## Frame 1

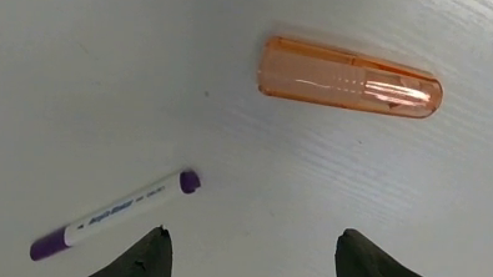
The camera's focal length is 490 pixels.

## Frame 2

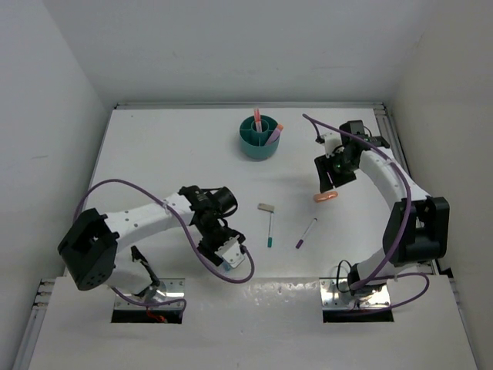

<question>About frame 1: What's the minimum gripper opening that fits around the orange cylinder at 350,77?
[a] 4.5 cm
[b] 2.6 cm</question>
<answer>b</answer>
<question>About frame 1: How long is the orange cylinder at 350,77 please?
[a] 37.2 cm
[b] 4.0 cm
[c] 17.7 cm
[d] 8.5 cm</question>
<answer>d</answer>
